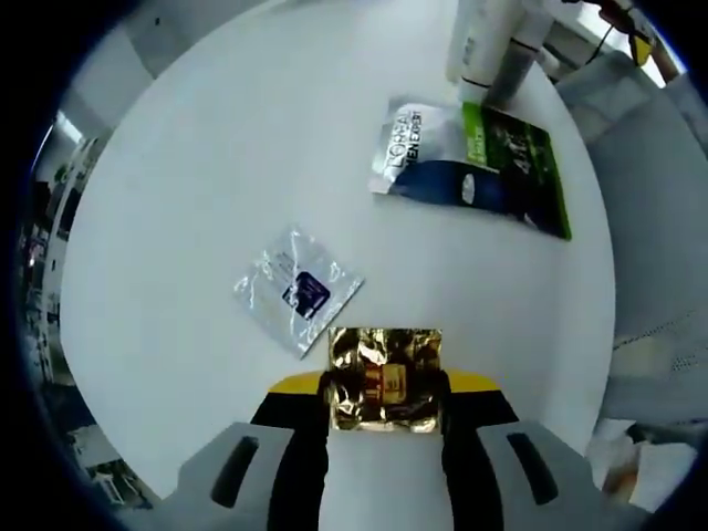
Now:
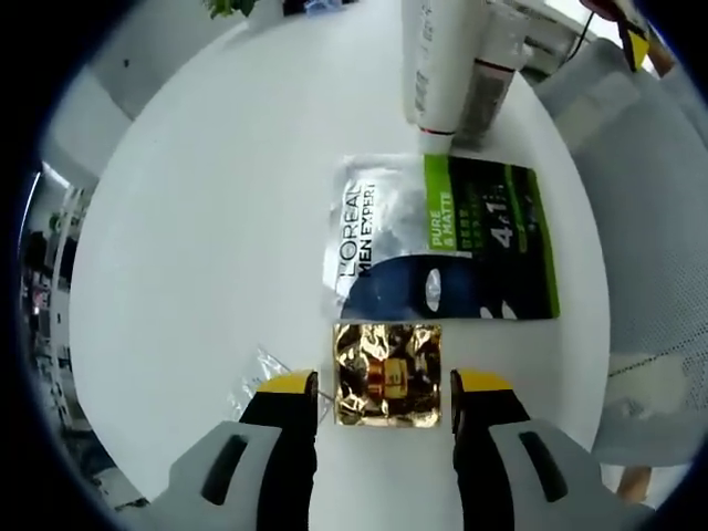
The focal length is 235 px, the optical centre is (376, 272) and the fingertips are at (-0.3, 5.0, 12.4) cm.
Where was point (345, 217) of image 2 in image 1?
[396, 129]
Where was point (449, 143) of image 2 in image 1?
[483, 97]
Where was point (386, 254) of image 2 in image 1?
[430, 157]
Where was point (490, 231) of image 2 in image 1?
[513, 160]
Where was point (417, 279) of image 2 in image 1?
[456, 178]
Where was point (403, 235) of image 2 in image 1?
[444, 146]
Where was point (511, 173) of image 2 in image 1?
[530, 129]
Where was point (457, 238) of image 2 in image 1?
[487, 158]
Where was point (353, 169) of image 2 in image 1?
[404, 101]
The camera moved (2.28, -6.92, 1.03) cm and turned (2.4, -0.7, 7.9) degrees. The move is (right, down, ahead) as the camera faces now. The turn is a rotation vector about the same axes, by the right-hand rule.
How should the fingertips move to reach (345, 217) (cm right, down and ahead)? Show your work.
Match in image 1: (396, 129)
Lens distortion: too large to triangulate
Estimated depth ≈ 14.9 cm
Right of the camera = (x - centre x) × depth / focal length = (345 - 376) × 14.9 / 235 = -2.0 cm
Down from the camera = (y - centre y) × depth / focal length = (217 - 272) × 14.9 / 235 = -3.5 cm
Offset = (right, down, depth) - fingertips = (-2.0, -3.5, 14.9) - (-0.3, 5.0, 12.4) = (-1.7, -8.5, 2.5) cm
Between the fingers? no
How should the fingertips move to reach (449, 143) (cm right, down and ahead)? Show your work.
Match in image 1: (483, 97)
Lens distortion: too large to triangulate
Estimated depth ≈ 13.8 cm
Right of the camera ≈ 5.0 cm
Down from the camera ≈ -8.9 cm
Offset = (right, down, depth) - fingertips = (5.0, -8.9, 13.8) - (-0.3, 5.0, 12.4) = (5.3, -13.9, 1.4) cm
Between the fingers? no
